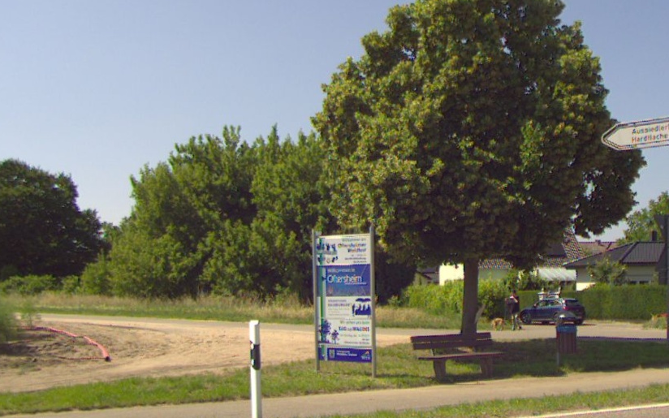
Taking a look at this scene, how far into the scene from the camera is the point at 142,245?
56822mm

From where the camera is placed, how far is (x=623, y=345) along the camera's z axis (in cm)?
1945

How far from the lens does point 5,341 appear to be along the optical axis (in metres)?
18.5

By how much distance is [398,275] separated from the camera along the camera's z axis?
2028 inches

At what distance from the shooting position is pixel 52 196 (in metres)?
78.4

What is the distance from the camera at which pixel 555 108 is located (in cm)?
1813

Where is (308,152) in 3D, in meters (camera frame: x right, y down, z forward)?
(-1.65, -3.47, 52.24)

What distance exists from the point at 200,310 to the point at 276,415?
23.9m

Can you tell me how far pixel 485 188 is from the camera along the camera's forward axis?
58.1 feet

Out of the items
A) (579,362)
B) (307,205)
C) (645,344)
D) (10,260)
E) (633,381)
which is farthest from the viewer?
(10,260)

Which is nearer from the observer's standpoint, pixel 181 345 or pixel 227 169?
pixel 181 345

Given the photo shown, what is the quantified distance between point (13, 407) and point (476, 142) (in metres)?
11.7

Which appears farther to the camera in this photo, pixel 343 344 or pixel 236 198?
pixel 236 198

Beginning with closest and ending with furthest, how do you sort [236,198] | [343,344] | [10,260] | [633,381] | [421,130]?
[633,381]
[343,344]
[421,130]
[236,198]
[10,260]

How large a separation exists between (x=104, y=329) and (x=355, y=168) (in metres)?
10.4

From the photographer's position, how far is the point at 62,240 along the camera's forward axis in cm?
7581

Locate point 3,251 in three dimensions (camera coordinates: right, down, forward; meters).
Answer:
(-30.40, 3.82, 74.40)

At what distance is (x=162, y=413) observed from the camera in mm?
10280

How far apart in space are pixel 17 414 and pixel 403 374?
6.75 meters

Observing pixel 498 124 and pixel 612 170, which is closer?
pixel 498 124

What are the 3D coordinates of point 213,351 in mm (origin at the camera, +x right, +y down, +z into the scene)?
(-2842, 3196, 18621)

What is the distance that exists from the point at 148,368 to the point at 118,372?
1538mm

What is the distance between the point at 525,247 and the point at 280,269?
32962 mm
